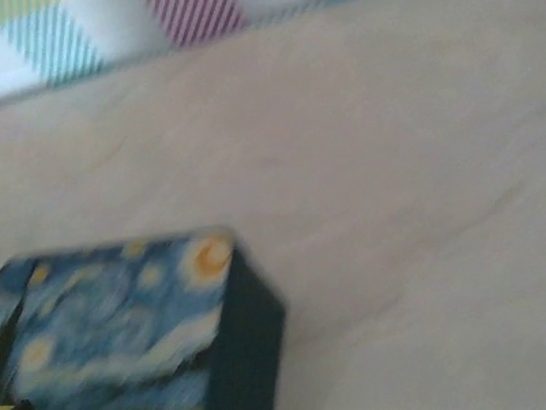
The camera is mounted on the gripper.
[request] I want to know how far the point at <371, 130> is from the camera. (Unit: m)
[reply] 0.391 m
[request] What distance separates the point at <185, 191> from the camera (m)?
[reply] 0.433 m
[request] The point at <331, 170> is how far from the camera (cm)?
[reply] 38.3 cm
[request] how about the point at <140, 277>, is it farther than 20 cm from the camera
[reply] yes
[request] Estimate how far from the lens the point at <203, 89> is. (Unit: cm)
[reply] 50.6 cm
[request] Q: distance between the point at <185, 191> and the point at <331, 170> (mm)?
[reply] 123 mm
